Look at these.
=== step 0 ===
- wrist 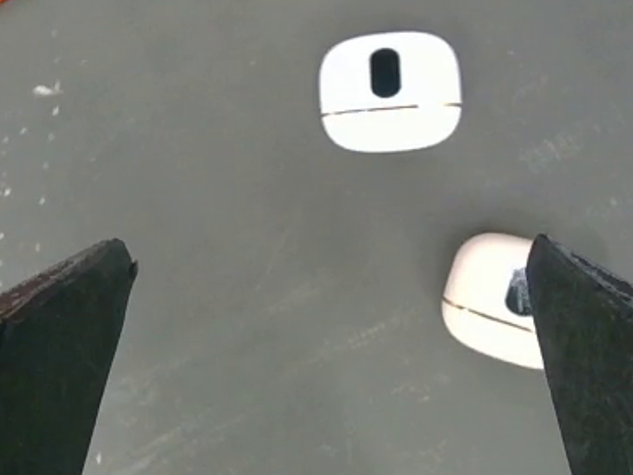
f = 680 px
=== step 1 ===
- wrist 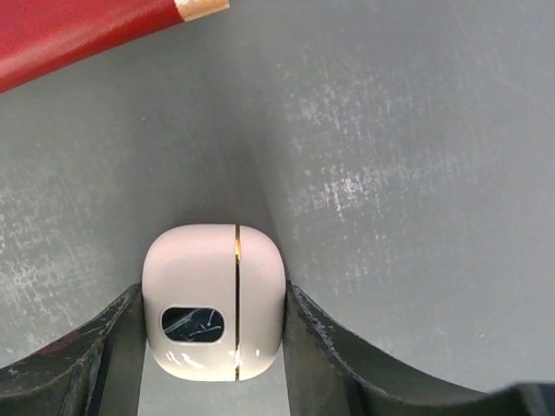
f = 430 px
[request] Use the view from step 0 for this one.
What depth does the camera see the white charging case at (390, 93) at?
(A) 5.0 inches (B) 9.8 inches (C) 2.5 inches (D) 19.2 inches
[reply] B
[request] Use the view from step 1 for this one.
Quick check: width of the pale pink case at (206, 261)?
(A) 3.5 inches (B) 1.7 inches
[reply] B
